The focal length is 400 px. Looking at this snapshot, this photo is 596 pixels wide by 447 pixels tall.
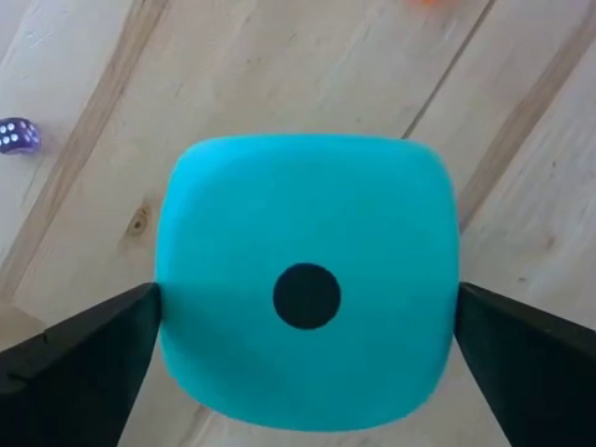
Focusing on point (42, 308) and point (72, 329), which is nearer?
point (72, 329)

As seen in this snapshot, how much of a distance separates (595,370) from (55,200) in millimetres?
199

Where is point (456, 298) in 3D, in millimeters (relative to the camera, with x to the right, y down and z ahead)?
(40, 19, 105)

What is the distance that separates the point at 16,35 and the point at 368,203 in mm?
180

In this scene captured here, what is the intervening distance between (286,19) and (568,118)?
129mm

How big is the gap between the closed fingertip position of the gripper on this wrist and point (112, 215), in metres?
0.116

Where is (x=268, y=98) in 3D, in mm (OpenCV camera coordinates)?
(-13, -55, 177)

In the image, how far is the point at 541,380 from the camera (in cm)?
7.8

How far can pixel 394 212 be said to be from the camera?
101 millimetres

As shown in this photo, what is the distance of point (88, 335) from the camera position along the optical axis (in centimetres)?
7.0

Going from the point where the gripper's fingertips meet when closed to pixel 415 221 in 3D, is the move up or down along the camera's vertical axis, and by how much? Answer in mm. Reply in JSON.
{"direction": "up", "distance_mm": 20}

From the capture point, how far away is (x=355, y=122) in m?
0.179

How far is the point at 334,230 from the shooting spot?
0.101 metres

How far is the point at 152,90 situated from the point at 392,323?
0.143 meters

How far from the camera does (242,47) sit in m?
0.175

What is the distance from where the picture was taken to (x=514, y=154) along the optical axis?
18.1 centimetres

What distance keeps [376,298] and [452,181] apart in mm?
100

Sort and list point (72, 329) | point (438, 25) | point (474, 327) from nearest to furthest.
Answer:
point (72, 329)
point (474, 327)
point (438, 25)

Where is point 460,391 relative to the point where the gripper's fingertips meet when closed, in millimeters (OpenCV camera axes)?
(73, 58, 81)

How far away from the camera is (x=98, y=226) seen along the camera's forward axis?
181 millimetres

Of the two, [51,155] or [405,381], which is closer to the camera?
[405,381]

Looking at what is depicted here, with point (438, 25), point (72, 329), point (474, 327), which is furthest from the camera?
point (438, 25)

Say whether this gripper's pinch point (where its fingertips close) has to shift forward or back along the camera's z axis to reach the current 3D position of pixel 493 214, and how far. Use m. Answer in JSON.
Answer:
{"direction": "forward", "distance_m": 0.073}

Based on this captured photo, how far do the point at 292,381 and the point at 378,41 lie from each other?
0.144 meters

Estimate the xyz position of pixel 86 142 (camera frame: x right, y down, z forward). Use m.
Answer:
(-0.097, -0.037, 0.177)

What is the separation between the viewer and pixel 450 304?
0.341 ft
